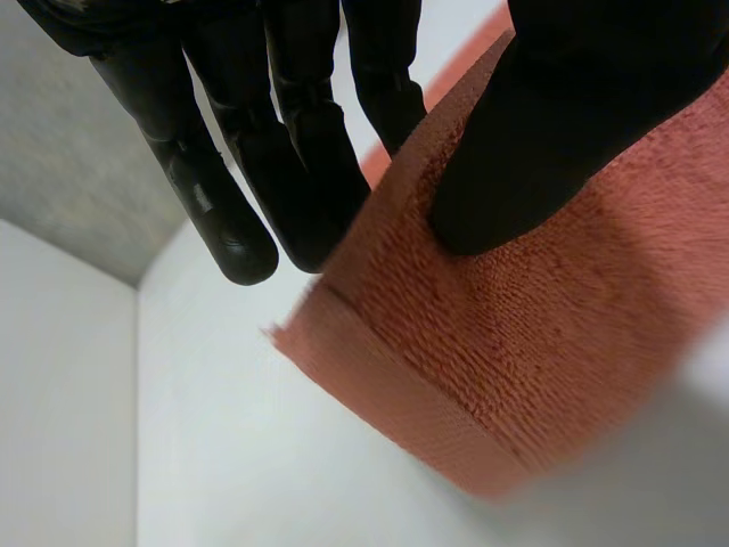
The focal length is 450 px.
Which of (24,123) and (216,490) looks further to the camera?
(24,123)

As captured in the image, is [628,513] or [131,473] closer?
[628,513]

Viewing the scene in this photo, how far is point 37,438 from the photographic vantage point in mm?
382

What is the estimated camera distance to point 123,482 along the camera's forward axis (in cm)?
40.5

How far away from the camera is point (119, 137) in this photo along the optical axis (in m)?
0.615

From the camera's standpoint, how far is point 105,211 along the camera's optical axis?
0.647 metres

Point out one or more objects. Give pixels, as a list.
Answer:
- cloth [547, 343]

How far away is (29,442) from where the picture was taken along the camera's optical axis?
1.228 feet

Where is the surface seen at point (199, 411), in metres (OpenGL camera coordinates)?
(-0.147, -0.120, -0.396)

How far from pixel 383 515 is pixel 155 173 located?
1.946 ft

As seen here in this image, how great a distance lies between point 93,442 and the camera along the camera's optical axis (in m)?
0.415

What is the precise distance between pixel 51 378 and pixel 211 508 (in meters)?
0.235

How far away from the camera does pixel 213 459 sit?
13.83 inches

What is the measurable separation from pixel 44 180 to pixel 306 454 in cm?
56.0

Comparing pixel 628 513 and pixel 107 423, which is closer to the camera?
pixel 628 513

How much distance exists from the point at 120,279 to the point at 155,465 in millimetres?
388

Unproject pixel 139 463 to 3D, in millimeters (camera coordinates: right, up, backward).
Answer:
(-212, -175, -417)

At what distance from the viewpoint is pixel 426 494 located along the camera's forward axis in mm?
228
